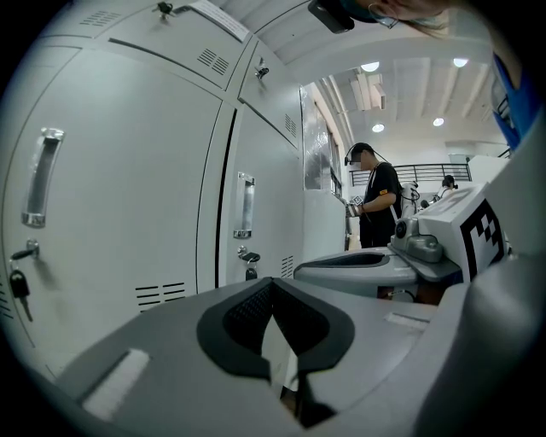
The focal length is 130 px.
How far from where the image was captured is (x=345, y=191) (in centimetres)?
500.1

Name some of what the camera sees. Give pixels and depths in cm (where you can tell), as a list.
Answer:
- locker door (265,162): 28.4 cm
- key (249,270): 23.5 cm
- person (375,206)
- handle (246,206): 24.0 cm

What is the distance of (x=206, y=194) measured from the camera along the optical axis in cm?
18.1

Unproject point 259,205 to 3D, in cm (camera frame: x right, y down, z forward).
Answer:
(-2.9, -2.4, 27.0)

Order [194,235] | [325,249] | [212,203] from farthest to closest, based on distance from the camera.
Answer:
1. [325,249]
2. [212,203]
3. [194,235]

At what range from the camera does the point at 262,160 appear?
275 mm

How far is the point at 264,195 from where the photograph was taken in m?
0.282

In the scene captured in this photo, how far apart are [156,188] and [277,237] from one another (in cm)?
26.1

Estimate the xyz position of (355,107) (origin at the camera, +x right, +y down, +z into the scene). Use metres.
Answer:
(3.023, -4.054, 3.407)

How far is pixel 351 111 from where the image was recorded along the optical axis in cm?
362.8

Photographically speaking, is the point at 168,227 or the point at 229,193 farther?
the point at 229,193

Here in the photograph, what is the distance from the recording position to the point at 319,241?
43.8 cm

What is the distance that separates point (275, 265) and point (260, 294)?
0.235 m

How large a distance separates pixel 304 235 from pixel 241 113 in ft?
1.356

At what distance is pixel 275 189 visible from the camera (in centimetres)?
31.1

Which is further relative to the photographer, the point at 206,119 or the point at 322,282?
the point at 206,119

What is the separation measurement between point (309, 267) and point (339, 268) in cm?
2.8

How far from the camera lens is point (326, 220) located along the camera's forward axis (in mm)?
444
